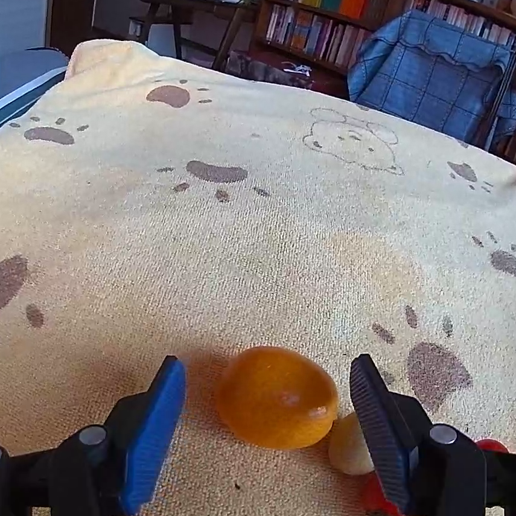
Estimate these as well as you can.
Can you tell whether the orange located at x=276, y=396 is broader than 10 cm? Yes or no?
no
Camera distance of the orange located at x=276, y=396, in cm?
Around 11.6 cm.
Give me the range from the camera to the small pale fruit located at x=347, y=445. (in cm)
12.3 cm.
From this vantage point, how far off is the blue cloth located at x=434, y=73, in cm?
Maybe 107.4 cm.
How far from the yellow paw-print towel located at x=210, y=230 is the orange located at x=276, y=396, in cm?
My estimate is 10.8 cm.
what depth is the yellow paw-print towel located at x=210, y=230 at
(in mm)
About 198 mm.
